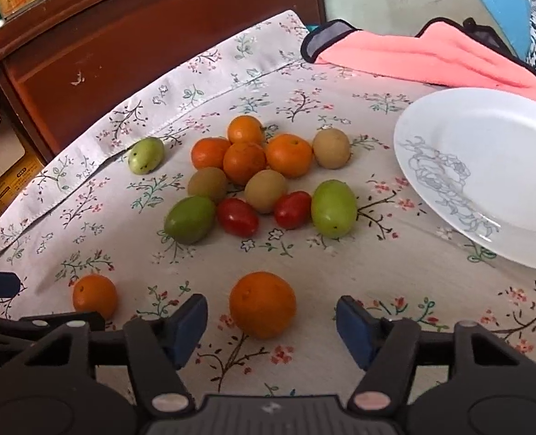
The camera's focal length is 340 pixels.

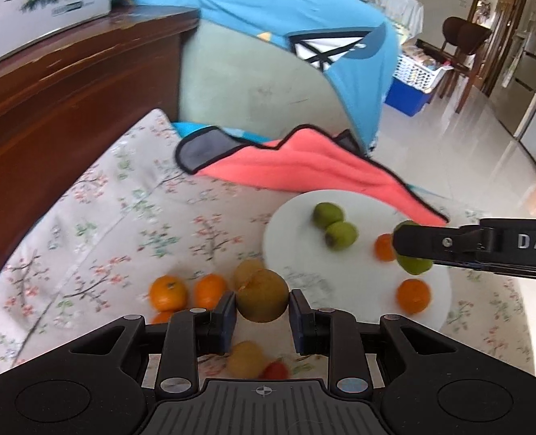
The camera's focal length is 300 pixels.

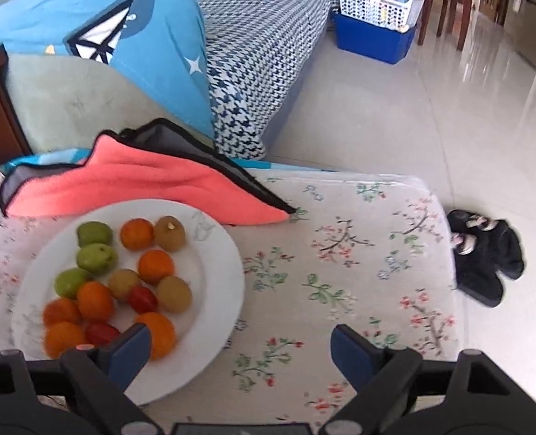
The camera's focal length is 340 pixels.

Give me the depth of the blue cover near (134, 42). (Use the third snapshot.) about 32.1 centimetres
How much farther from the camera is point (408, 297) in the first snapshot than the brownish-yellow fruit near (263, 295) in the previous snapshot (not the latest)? 2.8 centimetres
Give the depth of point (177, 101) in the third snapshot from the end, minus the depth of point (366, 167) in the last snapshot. -59.0 centimetres
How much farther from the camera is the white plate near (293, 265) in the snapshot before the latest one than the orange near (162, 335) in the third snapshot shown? 6.0 centimetres
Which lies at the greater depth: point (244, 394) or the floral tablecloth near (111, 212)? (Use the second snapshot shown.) the floral tablecloth near (111, 212)
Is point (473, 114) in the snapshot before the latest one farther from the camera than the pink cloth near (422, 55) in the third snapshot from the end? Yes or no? yes
